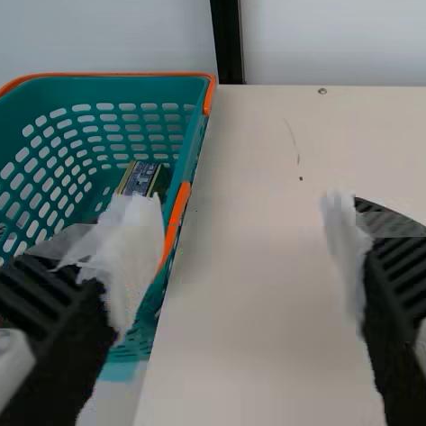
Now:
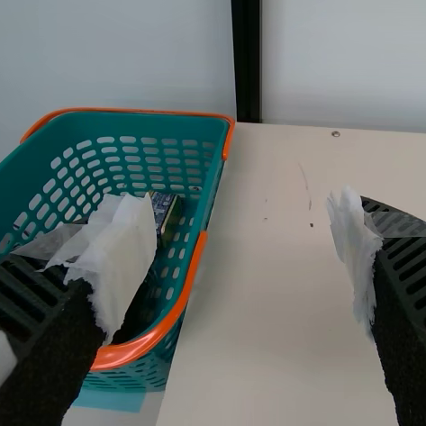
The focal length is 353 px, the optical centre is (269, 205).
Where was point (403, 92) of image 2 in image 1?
[390, 44]
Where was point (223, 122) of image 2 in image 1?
[204, 80]
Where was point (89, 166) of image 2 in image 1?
[66, 136]
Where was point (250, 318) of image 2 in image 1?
[240, 274]
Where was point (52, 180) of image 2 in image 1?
[25, 149]
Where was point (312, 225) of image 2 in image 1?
[301, 179]
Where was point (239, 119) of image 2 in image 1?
[220, 80]
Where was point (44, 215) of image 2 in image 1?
[19, 186]
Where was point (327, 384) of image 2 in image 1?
[323, 334]
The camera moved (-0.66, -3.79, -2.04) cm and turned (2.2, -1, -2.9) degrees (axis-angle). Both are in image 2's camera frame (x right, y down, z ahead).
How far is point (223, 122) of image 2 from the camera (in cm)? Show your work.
Match in image 1: (204, 80)
Lens distortion: small
With the camera's turn undone = (204, 80) rotated by (-2.2, 1, 2.9) degrees = (217, 92)
Shift in y = 92 - 122 = -30 px
Pixels from centre = 92 - 205 = -113 px
Depth = (focal length × move down - pixels from centre × move ahead) / shift = (353 × (-3.79) - (-113) × (-2.04)) / (-30) = (-1337.87 - 230.52) / (-30) = -1568.39 / (-30) = 52.3 cm
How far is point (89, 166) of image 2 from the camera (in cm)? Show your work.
Match in image 1: (66, 136)
Lens distortion: small
With the camera's turn undone = (66, 136) rotated by (-2.2, 1, 2.9) degrees = (79, 141)
Shift in y = 141 - 166 = -25 px
Pixels from centre = 141 - 205 = -64 px
Depth = (focal length × move down - pixels from centre × move ahead) / shift = (353 × (-3.79) - (-64) × (-2.04)) / (-25) = (-1337.87 - 130.56) / (-25) = -1468.43 / (-25) = 58.7 cm
